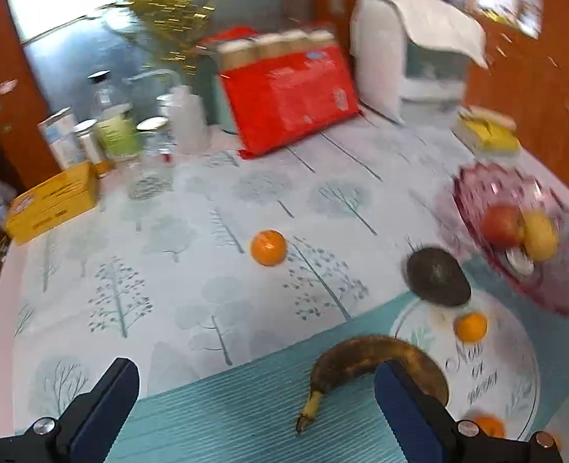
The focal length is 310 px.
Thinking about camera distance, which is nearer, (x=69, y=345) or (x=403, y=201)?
(x=69, y=345)

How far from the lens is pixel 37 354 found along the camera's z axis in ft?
0.876

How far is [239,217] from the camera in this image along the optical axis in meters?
0.418

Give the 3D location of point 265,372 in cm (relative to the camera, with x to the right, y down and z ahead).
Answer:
(-1.6, 13.0, 26.6)

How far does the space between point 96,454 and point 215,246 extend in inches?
12.97

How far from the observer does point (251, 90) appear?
457 mm

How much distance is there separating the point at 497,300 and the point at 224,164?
46.1 centimetres

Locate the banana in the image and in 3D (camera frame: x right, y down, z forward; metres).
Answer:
(361, 356), at (0.069, 0.106, 0.248)

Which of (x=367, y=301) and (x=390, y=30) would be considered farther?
(x=390, y=30)

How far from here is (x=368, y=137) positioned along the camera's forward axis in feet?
1.903

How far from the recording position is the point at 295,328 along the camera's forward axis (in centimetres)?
29.9

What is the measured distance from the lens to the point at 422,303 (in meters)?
0.317

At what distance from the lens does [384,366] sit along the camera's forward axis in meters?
0.103

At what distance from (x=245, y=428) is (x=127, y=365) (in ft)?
0.611

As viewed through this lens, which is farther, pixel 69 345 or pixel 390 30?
pixel 390 30

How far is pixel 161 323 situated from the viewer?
0.997 ft

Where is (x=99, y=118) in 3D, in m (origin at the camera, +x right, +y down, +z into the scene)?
(-0.318, -0.214, 0.455)

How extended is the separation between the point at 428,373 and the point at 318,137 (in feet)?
1.500
